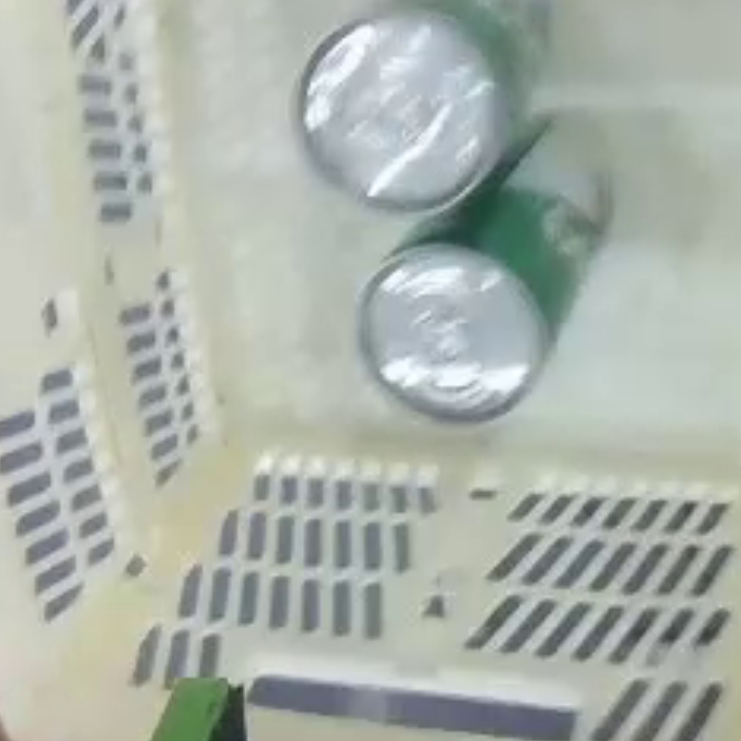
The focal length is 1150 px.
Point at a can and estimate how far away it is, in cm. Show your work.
Pixel: (419, 90)
Endpoints: (383, 5), (486, 176)
Size in the image = √((486 - 383)² + (176 - 5)²) = 200 px
Actual size ≈ 4.8 cm
Distance from the camera = focal length × actual size / size in the image = 1150 × 4.8 / 200 = 27.6 cm
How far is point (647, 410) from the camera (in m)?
0.444
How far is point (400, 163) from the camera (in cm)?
27.7
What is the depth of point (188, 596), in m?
0.394
